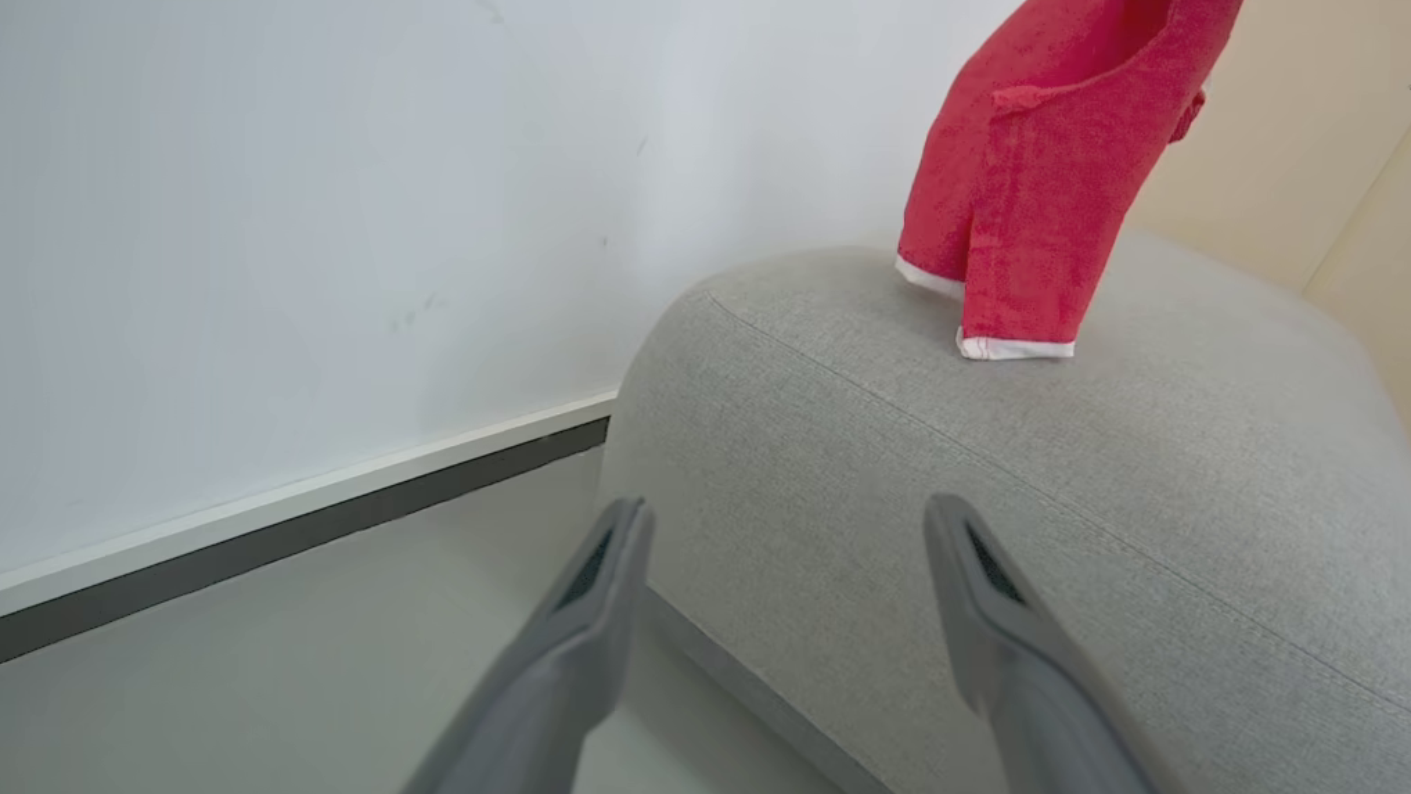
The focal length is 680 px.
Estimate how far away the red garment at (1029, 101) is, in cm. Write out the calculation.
Real size ~ 12.9 cm
Edge pixels: (963, 66), (1152, 166)
Size in pixels = sqrt((1152 - 963)**2 + (166 - 66)**2) = 214 px
Distance = focal length * real size / size in pixels = 680 * 12.9 / 214 = 41.0 cm
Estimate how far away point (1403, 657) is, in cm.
30.8
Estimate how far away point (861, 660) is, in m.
0.412
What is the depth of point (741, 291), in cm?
46.1
